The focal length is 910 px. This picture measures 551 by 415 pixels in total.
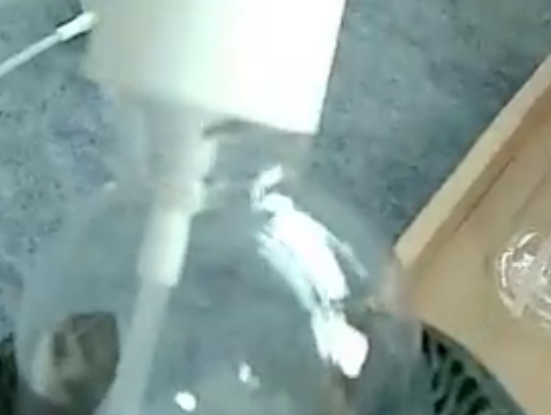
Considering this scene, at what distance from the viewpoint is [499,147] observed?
26.5 cm

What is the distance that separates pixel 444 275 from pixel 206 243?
0.19 metres

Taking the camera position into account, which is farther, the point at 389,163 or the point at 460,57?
the point at 460,57

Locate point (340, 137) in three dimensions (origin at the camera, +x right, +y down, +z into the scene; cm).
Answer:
(2.1, -2.3, 29.4)

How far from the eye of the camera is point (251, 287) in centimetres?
8.8

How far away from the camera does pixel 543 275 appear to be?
0.28 metres

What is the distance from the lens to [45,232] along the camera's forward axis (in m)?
0.25

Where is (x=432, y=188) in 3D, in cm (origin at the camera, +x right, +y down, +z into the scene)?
(4.9, -0.6, 28.9)

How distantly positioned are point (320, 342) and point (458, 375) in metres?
0.02

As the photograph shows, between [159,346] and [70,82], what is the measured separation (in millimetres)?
212

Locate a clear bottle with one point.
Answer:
(206, 332)

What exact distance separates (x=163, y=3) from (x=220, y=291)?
0.03m

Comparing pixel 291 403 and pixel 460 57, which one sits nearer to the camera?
pixel 291 403

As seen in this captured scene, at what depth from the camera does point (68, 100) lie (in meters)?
0.28

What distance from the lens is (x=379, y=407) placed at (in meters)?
0.09

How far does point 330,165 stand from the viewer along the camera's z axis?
28.6 centimetres

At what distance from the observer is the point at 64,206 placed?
0.853ft
